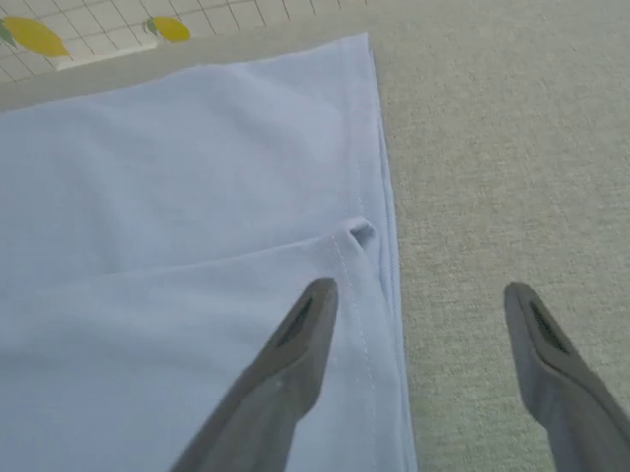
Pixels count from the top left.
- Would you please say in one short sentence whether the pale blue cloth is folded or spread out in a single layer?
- The pale blue cloth is folded.
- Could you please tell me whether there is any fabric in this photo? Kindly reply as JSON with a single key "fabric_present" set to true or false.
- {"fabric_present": true}
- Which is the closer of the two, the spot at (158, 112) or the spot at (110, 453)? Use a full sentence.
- Of the spot at (158, 112) and the spot at (110, 453), the lower depth value goes to the spot at (110, 453).
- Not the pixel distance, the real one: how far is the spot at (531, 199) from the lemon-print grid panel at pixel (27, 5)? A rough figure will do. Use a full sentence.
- From the spot at (531, 199) to the lemon-print grid panel at pixel (27, 5) it is 39 in.
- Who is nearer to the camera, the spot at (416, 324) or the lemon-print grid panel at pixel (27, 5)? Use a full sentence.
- Between the spot at (416, 324) and the lemon-print grid panel at pixel (27, 5), the one that comes first in depth is the spot at (416, 324).
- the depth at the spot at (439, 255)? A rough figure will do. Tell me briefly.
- The scene depth at the spot at (439, 255) is 7 in.
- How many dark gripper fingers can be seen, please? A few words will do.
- Two gripper fingers
